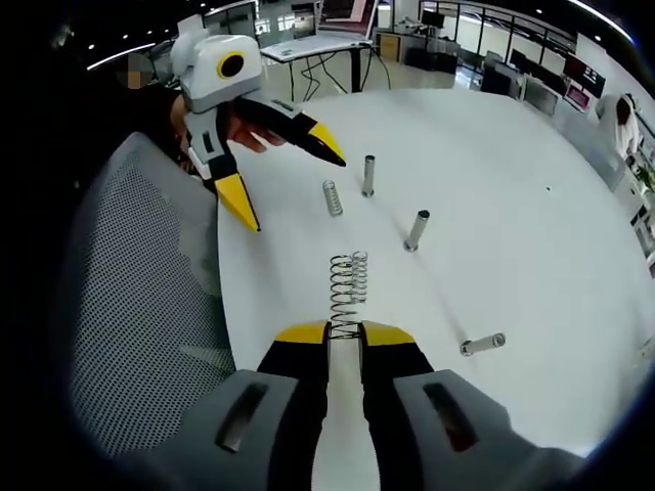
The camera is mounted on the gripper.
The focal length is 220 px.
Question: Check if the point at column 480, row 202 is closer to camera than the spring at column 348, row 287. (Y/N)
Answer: N.

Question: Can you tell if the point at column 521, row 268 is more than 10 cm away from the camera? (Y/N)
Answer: Y.

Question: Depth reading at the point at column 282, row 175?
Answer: About 33 cm.

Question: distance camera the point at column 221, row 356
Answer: About 19 cm.

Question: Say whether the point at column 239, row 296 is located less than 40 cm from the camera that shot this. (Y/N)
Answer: Y.

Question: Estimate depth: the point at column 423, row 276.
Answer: About 22 cm.

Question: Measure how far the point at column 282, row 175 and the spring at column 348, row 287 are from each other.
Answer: About 21 cm.

